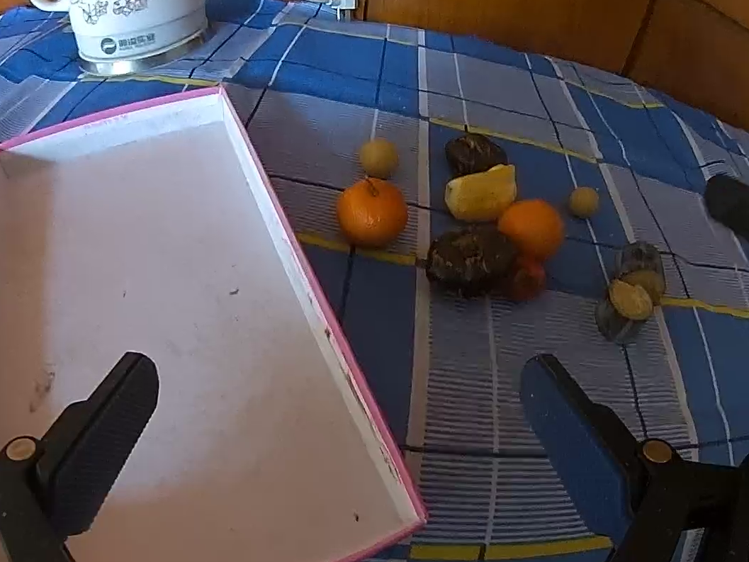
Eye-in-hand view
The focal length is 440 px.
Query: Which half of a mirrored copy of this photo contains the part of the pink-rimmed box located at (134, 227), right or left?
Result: right
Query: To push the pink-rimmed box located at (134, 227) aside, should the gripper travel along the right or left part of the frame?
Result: left
